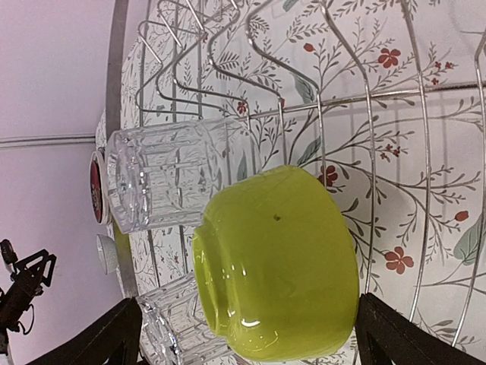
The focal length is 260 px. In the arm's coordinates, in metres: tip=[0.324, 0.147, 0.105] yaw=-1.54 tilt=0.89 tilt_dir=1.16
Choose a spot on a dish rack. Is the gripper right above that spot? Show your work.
Dish rack: pixel (184, 20)
Where the gripper would land: (247, 313)
Gap right in the image ≈ -0.225 m
Gap up in the image ≈ 0.251 m
Image right, in the arm's axes = (cos(yaw), sin(yaw)) = (cos(-1.54), sin(-1.54)) = (0.031, -1.000)
Image up, in the arm's axes = (-sin(yaw), cos(yaw)) = (1.000, 0.031)
Move = gap right · image right + gap up · image up = -0.225 · (0.031, -1.000) + 0.251 · (1.000, 0.031) = (0.244, 0.233) m
New position = tip + move = (0.324, 0.147) + (0.244, 0.233) = (0.568, 0.380) m
Length of the move = √(0.244² + 0.233²) = 0.337 m
Lined up (within 0.02 m)? 0.337 ≥ 0.02, so no
